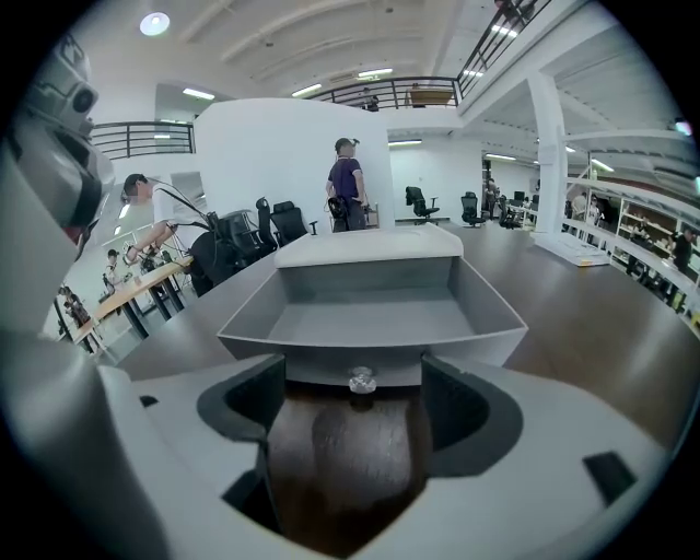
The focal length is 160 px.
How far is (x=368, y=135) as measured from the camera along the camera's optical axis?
6.371ft

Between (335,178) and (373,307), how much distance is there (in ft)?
6.151

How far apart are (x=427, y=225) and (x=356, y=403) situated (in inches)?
11.25

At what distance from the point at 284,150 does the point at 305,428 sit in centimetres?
315.1

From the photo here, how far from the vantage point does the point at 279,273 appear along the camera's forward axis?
22.3 cm

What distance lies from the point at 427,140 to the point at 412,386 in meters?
5.269

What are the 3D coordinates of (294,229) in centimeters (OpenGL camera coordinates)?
(-88.8, 80.2, -261.4)

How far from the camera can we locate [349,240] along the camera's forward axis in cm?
26.0

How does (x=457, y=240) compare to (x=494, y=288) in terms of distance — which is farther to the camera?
(x=494, y=288)

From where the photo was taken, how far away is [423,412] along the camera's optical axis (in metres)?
0.096

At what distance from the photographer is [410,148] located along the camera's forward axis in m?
3.530

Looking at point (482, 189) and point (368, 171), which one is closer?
point (368, 171)

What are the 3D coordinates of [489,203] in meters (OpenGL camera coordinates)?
(4.297, 2.240, -3.888)

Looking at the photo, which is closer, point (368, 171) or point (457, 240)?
point (457, 240)

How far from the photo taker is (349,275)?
21.4 cm

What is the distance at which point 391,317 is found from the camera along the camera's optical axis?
0.187 meters

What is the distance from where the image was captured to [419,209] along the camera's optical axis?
12.658 feet
